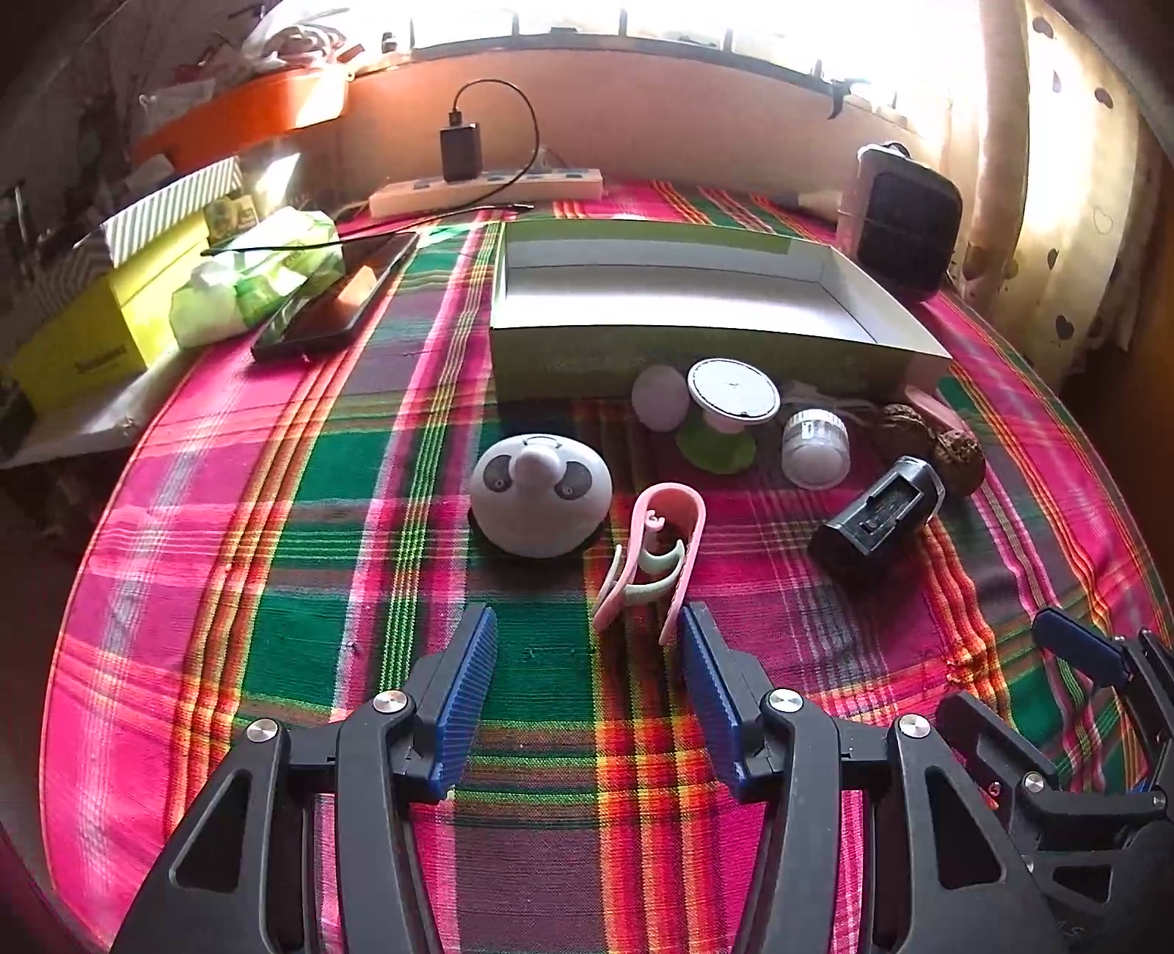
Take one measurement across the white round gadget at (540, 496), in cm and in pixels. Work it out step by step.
Real size ≈ 4.4 cm
Endpoints: (469, 496), (610, 496)
Size in the image = 610 - 469 = 141 px
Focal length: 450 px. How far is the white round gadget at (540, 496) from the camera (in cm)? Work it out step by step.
Depth = focal length · real size / size in the image = 450 · 4.4 / 141 = 14.0 cm
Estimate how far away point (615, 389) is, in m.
0.18
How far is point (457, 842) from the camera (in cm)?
8.6
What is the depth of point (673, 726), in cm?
10.8
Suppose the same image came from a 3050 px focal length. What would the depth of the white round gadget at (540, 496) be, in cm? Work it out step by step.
Depth = focal length · real size / size in the image = 3050 · 4.4 / 141 = 95.2 cm
